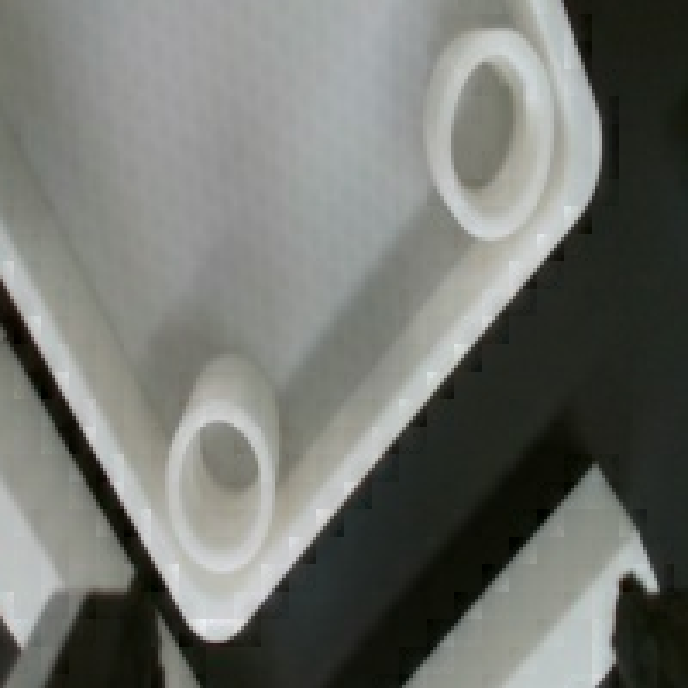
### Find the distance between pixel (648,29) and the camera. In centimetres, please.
18.0

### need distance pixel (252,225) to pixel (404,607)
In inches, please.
4.0

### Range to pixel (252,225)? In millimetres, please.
185

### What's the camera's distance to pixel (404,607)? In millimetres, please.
212

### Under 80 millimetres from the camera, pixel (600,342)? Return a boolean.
False

